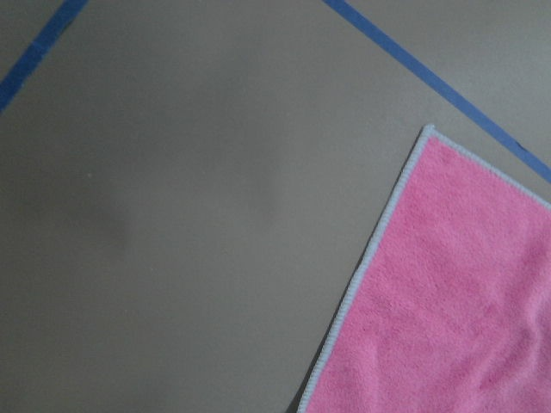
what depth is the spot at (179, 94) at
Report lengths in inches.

Roughly 9.9 inches

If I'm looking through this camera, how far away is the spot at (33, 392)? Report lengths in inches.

Roughly 9.2 inches

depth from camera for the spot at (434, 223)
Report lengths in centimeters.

Roughly 29.0 centimeters

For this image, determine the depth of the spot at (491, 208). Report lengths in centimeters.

Roughly 30.2 centimeters

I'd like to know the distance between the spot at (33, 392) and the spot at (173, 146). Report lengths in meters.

Roughly 0.168 meters

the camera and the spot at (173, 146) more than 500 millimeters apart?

No

